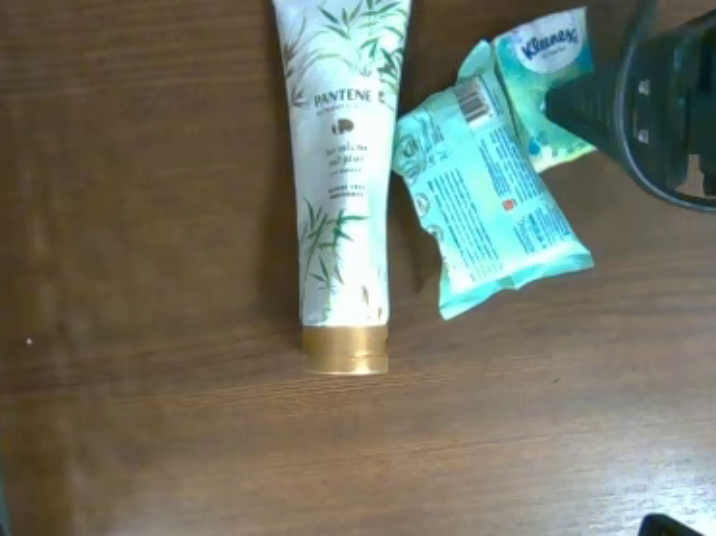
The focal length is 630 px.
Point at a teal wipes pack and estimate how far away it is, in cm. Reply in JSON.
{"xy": [491, 216], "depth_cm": 32.7}
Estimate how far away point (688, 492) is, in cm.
39.5
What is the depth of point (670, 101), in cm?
25.6
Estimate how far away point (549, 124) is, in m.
0.325
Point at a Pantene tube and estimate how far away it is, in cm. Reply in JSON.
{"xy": [340, 20], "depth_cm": 32.8}
